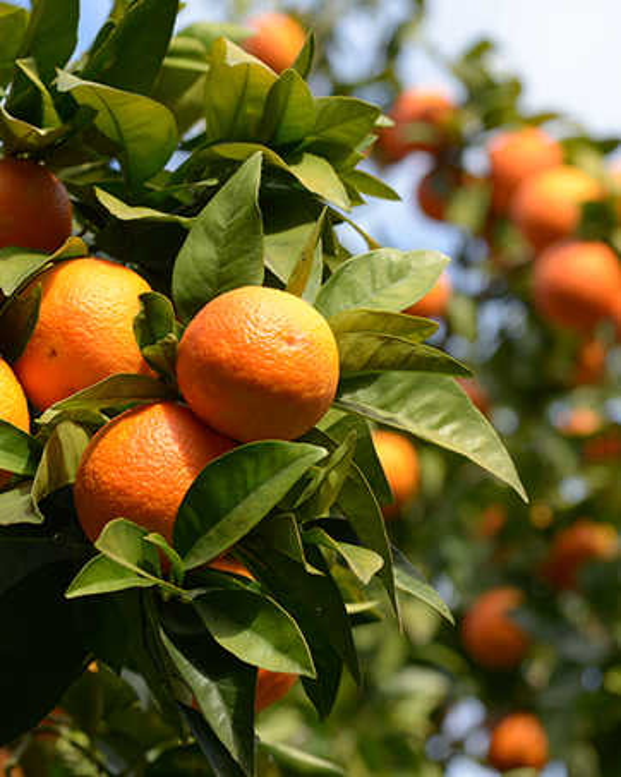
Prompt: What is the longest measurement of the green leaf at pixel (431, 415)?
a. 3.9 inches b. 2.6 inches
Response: a.

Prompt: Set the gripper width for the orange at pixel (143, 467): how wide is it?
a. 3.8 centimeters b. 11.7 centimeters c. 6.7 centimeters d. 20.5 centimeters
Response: c.

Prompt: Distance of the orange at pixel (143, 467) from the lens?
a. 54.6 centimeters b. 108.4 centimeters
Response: a.

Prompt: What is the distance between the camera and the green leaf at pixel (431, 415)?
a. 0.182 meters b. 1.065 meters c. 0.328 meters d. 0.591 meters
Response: d.

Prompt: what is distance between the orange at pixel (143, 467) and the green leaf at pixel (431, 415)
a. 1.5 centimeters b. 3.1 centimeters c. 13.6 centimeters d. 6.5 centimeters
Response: c.

